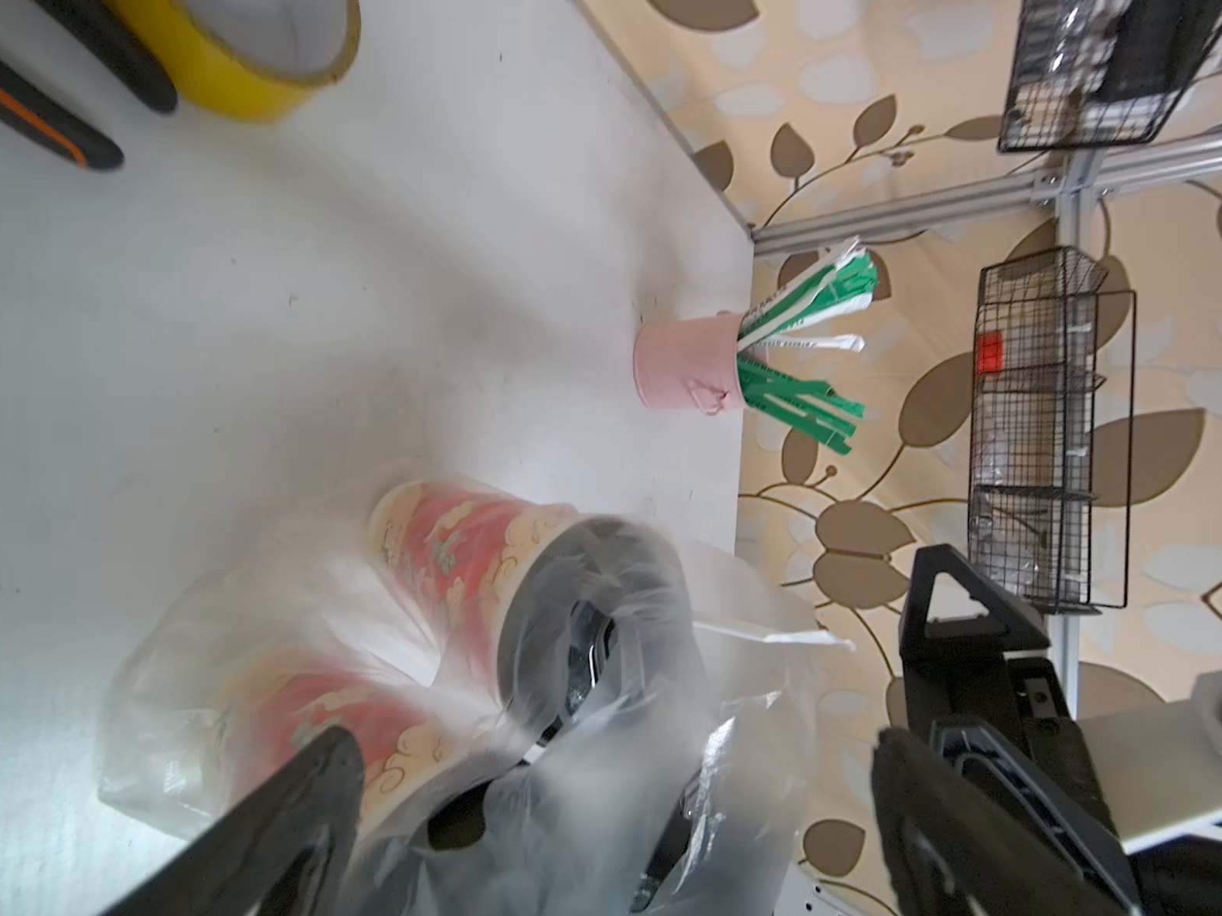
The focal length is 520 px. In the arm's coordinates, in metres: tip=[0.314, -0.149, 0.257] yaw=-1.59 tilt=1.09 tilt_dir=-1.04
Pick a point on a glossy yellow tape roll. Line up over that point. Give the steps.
Glossy yellow tape roll: at (221, 79)
Going straight down, the gripper lands at: (144, 591)
Offset right in the picture ≈ 0.014 m
Offset up in the picture ≈ 0.202 m
Picture right, in the arm's axes = (cos(yaw), sin(yaw)) = (cos(-1.59), sin(-1.59)) = (-0.019, -1.000)
Picture up, in the arm's axes = (-sin(yaw), cos(yaw)) = (1.000, -0.019)
Move = offset right × picture right + offset up × picture up = 0.014 × (-0.019, -1.000) + 0.202 × (1.000, -0.019) = (0.202, -0.018) m
New position = tip + move = (0.314, -0.149) + (0.202, -0.018) = (0.516, -0.167) m
Distance to move = √(0.202² + (-0.018)²) = 0.203 m
Lined up already (within 0.02 m)? 0.203 ≥ 0.02, so no
